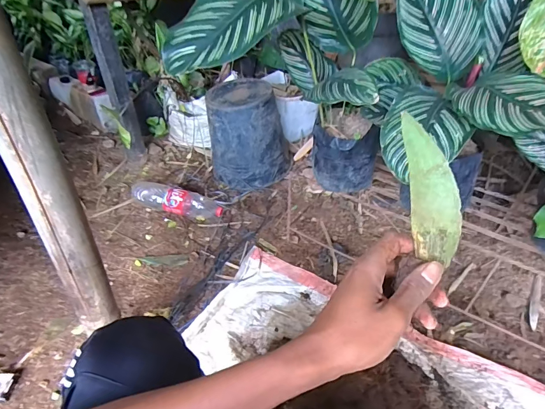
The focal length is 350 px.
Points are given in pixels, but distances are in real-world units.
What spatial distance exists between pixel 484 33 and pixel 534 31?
0.108 metres

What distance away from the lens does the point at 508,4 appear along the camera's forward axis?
1.892 ft

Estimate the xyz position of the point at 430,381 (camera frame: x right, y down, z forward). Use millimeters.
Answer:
(356, 398, 798)

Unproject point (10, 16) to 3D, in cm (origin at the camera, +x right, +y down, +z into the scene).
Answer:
(-150.0, -107.3, 202.8)

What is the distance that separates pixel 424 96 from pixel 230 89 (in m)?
0.874

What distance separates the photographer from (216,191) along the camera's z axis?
54.33 inches

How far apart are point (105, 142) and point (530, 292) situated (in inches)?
67.47

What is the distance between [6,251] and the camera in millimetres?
1095

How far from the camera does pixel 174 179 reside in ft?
4.627

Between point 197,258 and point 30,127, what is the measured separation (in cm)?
72.2

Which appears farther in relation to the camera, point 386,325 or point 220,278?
point 220,278

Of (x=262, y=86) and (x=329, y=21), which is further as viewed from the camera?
(x=262, y=86)

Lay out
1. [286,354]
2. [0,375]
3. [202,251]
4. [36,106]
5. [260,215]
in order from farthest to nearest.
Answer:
[260,215] > [202,251] > [0,375] > [36,106] > [286,354]

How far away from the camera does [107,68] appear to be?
4.095ft

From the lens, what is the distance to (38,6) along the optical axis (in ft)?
6.982

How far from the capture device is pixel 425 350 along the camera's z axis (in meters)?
0.830

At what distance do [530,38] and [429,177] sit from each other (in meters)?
0.392

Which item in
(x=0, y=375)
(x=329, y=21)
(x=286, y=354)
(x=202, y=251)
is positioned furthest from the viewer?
(x=202, y=251)

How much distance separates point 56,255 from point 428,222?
50.4 cm

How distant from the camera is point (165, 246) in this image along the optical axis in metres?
1.135

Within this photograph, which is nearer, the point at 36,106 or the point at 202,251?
the point at 36,106

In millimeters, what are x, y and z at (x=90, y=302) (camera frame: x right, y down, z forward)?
(-306, 164, 596)

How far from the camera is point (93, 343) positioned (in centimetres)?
33.1
